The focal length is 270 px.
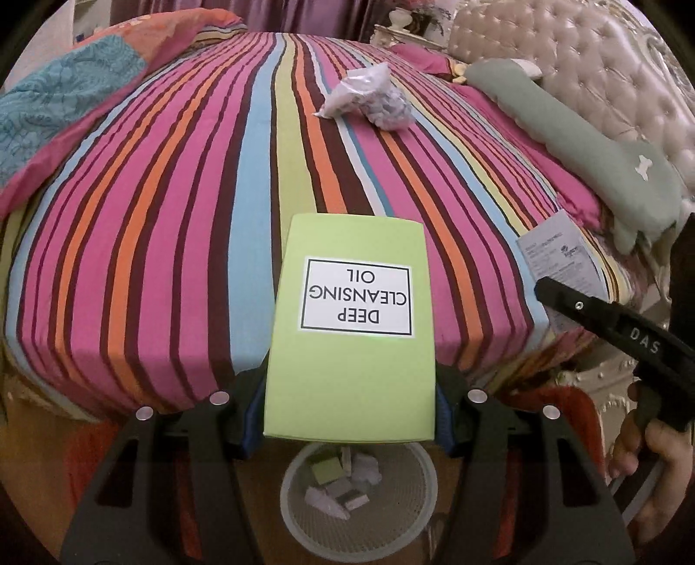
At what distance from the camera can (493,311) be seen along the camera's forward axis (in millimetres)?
211

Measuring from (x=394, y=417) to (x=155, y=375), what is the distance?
0.514 feet

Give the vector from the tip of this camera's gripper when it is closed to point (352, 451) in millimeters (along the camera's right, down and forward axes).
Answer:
(9, 329, 365)

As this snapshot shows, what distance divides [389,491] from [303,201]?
545mm

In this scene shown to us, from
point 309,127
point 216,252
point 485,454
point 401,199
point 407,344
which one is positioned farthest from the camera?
point 309,127

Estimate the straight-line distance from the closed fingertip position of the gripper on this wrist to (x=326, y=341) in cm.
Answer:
5.3

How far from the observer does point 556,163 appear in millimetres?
441

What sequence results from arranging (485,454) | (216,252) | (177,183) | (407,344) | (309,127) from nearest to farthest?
1. (485,454)
2. (407,344)
3. (216,252)
4. (177,183)
5. (309,127)

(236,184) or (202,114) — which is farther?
(202,114)

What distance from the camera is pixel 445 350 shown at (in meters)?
0.19

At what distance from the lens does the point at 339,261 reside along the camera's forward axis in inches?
3.64

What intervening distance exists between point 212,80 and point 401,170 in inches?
15.72

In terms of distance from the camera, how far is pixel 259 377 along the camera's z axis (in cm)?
8.4

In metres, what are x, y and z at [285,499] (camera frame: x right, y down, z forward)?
(-0.089, 0.308, 0.280)

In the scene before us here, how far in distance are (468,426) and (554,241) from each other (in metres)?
0.15

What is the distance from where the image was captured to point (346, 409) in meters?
0.07

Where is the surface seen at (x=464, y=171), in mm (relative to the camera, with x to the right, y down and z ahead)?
(163, -156, 324)

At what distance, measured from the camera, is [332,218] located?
0.327ft

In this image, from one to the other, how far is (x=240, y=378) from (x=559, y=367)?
29.59 inches

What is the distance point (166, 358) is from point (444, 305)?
7.97 inches

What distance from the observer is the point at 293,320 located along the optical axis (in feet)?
0.27

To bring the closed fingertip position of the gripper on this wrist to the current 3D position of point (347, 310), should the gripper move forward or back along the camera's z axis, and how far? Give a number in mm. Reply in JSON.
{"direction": "back", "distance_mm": 45}

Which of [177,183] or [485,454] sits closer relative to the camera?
[485,454]

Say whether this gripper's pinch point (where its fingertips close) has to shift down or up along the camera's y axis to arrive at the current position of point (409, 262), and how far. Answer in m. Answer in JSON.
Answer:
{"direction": "up", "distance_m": 0.042}

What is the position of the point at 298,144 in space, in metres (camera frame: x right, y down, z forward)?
(-0.054, -0.152, 0.261)

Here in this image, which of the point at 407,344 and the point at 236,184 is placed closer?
the point at 407,344

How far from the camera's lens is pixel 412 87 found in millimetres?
546
